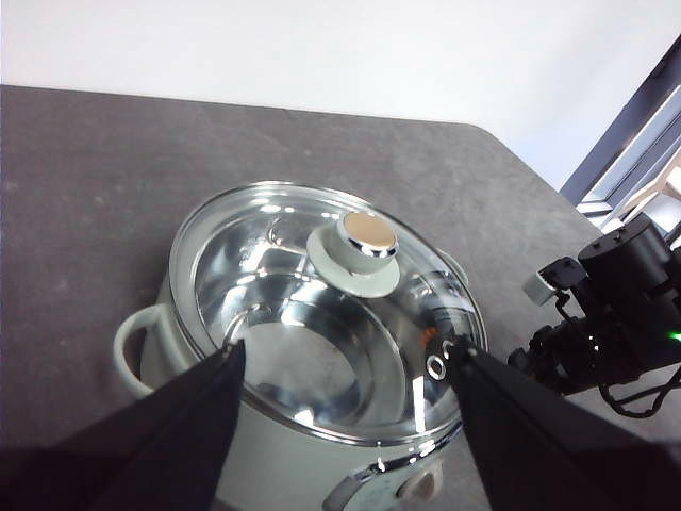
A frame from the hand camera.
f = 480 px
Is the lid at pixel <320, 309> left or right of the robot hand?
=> left
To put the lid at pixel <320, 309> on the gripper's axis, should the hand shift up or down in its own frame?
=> down
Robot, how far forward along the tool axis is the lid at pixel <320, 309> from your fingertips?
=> 29.0 cm
